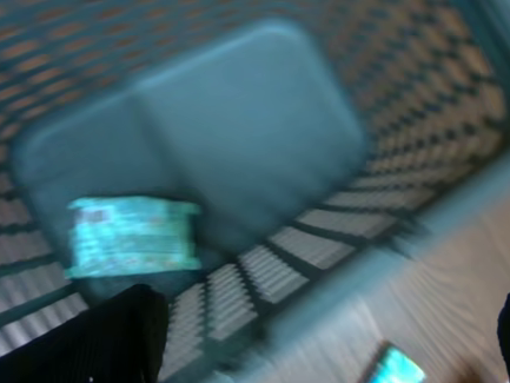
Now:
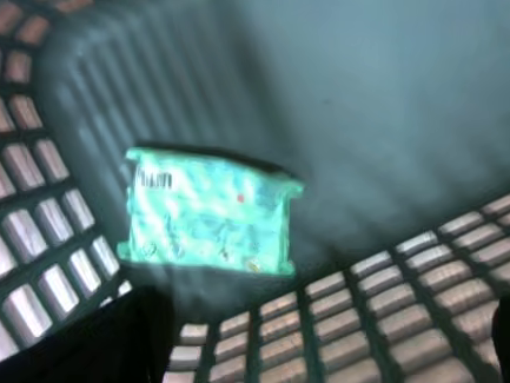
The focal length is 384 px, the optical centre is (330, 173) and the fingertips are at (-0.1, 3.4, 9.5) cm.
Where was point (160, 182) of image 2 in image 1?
[97, 217]
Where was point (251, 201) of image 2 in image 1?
[163, 221]
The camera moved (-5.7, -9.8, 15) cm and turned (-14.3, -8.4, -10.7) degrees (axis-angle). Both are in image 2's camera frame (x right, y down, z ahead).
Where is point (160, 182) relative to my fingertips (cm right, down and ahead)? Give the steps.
Match in image 1: (97, 217)
Lens distortion: small
Corrected for the turn = (97, 217) rotated by (14.3, 8.4, 10.7) degrees = (170, 85)
Shift in y = 85 - 182 = -97 px
Pixels from centre = 85 - 173 = -88 px
Depth = (focal length * move down - pixels from centre * move ahead) / shift = (384 * (-9.8) - (-88) * 15) / (-97) = (-3763.2 - (-1320)) / (-97) = -2443.2 / (-97) = 25.2 cm
Right of the camera = (x - centre x) * depth / focal length = (160 - 330) * 25.2 / 384 = -11.2 cm
Down from the camera = (y - centre y) * depth / focal length = (182 - 173) * 25.2 / 384 = 0.6 cm
From the fingertips = (right, down, depth) - fingertips = (-11.2, 0.6, 25.2) - (-0.1, 3.4, 9.5) = (-11.1, -2.8, 15.7) cm
Is that point where the fingertips would close? no
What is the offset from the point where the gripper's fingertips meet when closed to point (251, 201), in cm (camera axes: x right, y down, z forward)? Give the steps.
Match in image 1: (163, 221)
Lens distortion: small
Corrected for the turn = (163, 221) rotated by (14.3, 8.4, 10.7) degrees = (228, 100)
Shift in y = 100 - 201 = -101 px
Pixels from centre = 100 - 173 = -73 px
Depth = (focal length * move down - pixels from centre * move ahead) / shift = (384 * (-9.8) - (-73) * 15) / (-101) = (-3763.2 - (-1095)) / (-101) = -2668.2 / (-101) = 26.4 cm
Right of the camera = (x - centre x) * depth / focal length = (251 - 330) * 26.4 / 384 = -5.4 cm
Down from the camera = (y - centre y) * depth / focal length = (201 - 173) * 26.4 / 384 = 1.9 cm
From the fingertips = (right, down, depth) - fingertips = (-5.4, 1.9, 26.4) - (-0.1, 3.4, 9.5) = (-5.3, -1.5, 16.9) cm
Is that point where the fingertips would close? no
